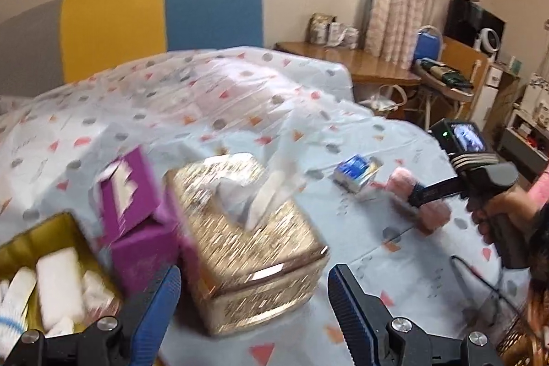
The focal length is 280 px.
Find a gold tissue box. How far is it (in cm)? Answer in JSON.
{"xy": [246, 278], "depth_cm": 21.6}
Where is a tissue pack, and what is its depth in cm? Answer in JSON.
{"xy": [139, 221], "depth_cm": 20.3}
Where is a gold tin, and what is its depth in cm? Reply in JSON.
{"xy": [55, 239], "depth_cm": 30.8}
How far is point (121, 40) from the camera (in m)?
0.799
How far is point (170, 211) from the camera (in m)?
0.270
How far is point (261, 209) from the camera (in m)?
0.252
